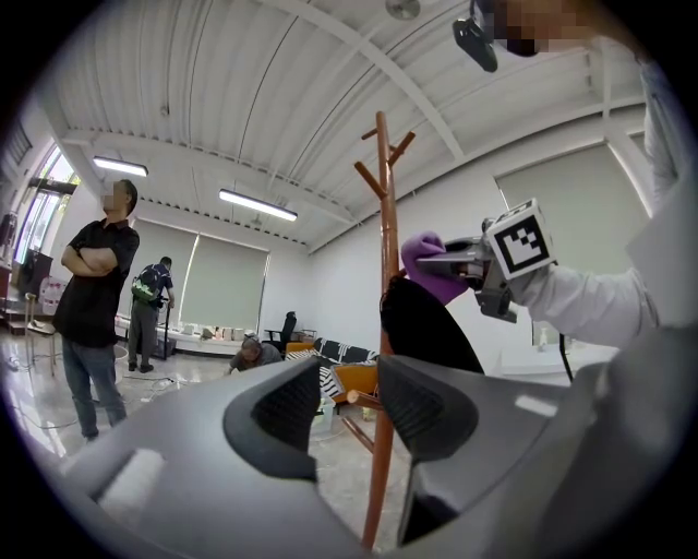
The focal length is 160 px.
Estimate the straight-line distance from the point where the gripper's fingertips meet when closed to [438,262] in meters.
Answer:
0.183

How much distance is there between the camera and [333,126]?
1315mm

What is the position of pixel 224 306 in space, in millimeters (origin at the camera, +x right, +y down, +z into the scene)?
(-2696, 583, 2935)

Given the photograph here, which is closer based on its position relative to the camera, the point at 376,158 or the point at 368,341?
the point at 376,158

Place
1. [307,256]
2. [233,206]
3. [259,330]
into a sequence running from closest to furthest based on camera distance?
[233,206] → [259,330] → [307,256]

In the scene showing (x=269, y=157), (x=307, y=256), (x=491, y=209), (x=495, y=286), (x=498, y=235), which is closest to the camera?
(x=498, y=235)

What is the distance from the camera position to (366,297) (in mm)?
2374

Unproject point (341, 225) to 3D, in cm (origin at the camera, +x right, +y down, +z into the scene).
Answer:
(-19.3, -99.5, 298.8)

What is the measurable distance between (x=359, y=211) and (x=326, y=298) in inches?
68.43

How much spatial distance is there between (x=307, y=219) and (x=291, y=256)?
3.989ft

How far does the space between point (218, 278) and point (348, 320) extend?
2.868 metres

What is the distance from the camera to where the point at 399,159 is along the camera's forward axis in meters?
1.675

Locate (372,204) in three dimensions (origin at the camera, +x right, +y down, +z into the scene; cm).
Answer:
(30.8, -112.8, 237.5)

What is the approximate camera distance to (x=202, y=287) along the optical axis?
8.897 ft

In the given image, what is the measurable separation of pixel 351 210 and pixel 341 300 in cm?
156.8

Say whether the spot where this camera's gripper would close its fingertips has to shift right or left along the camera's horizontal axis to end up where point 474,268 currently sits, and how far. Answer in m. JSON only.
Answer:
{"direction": "right", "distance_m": 0.160}

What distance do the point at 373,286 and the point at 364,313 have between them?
41.6 cm

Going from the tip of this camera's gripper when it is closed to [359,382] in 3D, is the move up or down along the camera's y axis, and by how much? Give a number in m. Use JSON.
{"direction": "down", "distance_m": 1.112}

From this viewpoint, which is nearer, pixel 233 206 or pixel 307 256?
pixel 233 206

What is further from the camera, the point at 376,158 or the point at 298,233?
the point at 298,233

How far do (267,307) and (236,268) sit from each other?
1.121m

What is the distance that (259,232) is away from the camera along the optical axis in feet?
11.375

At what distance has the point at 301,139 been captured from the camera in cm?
145.1

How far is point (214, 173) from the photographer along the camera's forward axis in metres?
1.545

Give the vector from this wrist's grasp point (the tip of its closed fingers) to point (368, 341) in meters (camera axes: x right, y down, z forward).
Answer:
(0.212, 0.817, 2.086)

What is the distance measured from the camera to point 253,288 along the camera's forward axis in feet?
10.978

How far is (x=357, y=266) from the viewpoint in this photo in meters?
2.670
